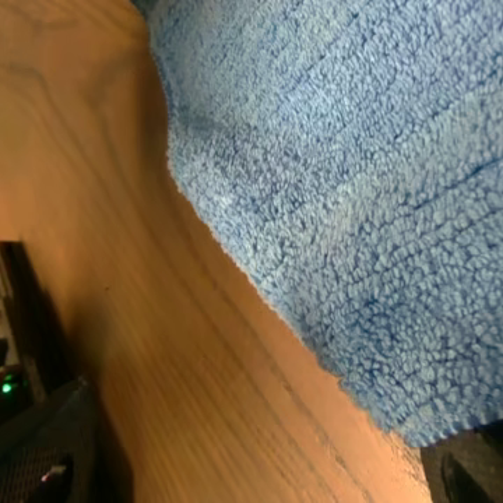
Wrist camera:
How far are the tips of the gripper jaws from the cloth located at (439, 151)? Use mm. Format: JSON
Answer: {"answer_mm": 67}
